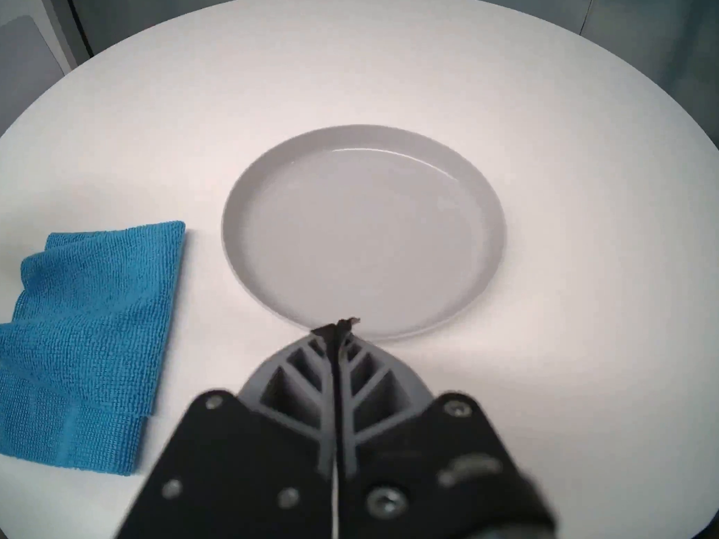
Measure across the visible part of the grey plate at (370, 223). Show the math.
True size ~ 19.0 cm
Opposite edges: (225, 206), (501, 253)
Size in the image = sqrt((501 - 225)**2 + (253 - 206)**2) = 280 px
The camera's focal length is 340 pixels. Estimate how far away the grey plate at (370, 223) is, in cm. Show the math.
Distance from the camera = focal length * true size / size in the image = 340 * 19.0 / 280 = 23.1 cm
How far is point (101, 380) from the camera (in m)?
0.152
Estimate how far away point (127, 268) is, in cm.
20.3
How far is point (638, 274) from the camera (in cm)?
20.6
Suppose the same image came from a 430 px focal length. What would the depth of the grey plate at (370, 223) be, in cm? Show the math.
Distance from the camera = focal length * true size / size in the image = 430 * 19.0 / 280 = 29.2 cm
